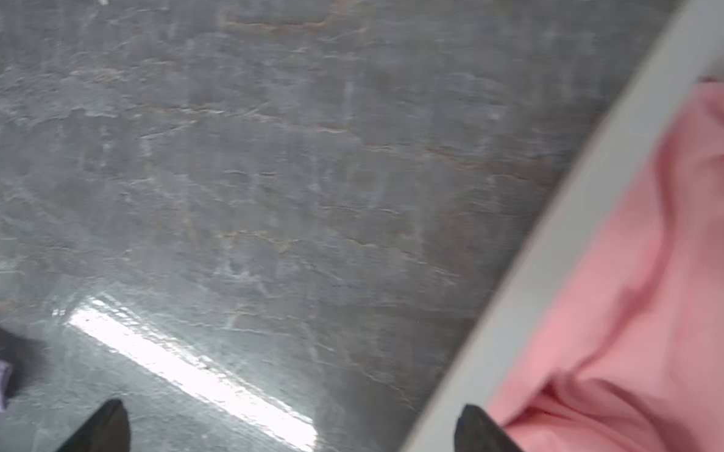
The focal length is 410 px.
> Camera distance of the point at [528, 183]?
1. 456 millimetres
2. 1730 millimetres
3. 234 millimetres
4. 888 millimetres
3.
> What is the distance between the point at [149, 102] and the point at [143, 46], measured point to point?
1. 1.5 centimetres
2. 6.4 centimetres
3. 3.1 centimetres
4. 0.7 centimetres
3.
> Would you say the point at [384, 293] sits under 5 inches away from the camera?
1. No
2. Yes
1.
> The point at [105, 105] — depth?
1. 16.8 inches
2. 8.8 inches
2.
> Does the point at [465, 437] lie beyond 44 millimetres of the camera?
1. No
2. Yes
2.
